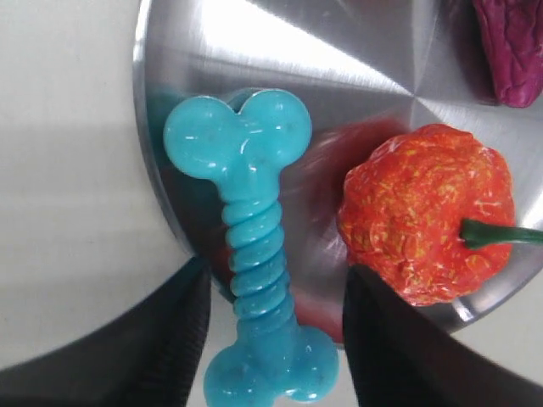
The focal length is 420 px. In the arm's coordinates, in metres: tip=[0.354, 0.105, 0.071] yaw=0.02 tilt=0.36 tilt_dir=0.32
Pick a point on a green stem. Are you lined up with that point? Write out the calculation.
Green stem: at (488, 234)
Going straight down, the gripper lands at: (229, 241)
Error right in the picture ~ 0.095 m
Error up in the picture ~ 0.005 m
Picture right, in the arm's axes = (cos(yaw), sin(yaw)) = (cos(0.02), sin(0.02)) = (1.000, 0.020)
Picture up, in the arm's axes = (-sin(yaw), cos(yaw)) = (-0.020, 1.000)
Move = error right * picture right + error up * picture up = 0.095 * (1.000, 0.020) + 0.005 * (-0.020, 1.000) = (0.095, 0.007) m
Goal = tip + move = (0.354, 0.105) + (0.095, 0.007) = (0.449, 0.112) m
Length of the move = sqrt(0.095**2 + 0.007**2) = 0.095 m
Lined up (within 0.02 m)? 0.095 >= 0.02, so no
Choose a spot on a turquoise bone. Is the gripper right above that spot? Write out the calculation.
Turquoise bone: at (254, 246)
Going straight down, the gripper lands at: (229, 241)
Error right in the picture ~ 0.008 m
Error up in the picture ~ -0.001 m
Picture right, in the arm's axes = (cos(yaw), sin(yaw)) = (cos(0.02), sin(0.02)) = (1.000, 0.020)
Picture up, in the arm's axes = (-sin(yaw), cos(yaw)) = (-0.020, 1.000)
Move = error right * picture right + error up * picture up = 0.008 * (1.000, 0.020) + (-0.001) * (-0.020, 1.000) = (0.008, -0.001) m
Goal = tip + move = (0.354, 0.105) + (0.008, -0.001) = (0.362, 0.104) m
Length of the move = sqrt(0.008**2 + (-0.001)**2) = 0.008 m
Lined up (within 0.02 m)? 0.008 < 0.02, so yes
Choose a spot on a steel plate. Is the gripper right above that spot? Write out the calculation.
Steel plate: at (254, 52)
Going straight down, the gripper lands at: (229, 241)
Error right in the picture ~ 0.018 m
Error up in the picture ~ 0.073 m
Picture right, in the arm's axes = (cos(yaw), sin(yaw)) = (cos(0.02), sin(0.02)) = (1.000, 0.020)
Picture up, in the arm's axes = (-sin(yaw), cos(yaw)) = (-0.020, 1.000)
Move = error right * picture right + error up * picture up = 0.018 * (1.000, 0.020) + 0.073 * (-0.020, 1.000) = (0.017, 0.073) m
Goal = tip + move = (0.354, 0.105) + (0.017, 0.073) = (0.371, 0.178) m
Length of the move = sqrt(0.017**2 + 0.073**2) = 0.075 m
Lined up (within 0.02 m)? 0.075 >= 0.02, so no
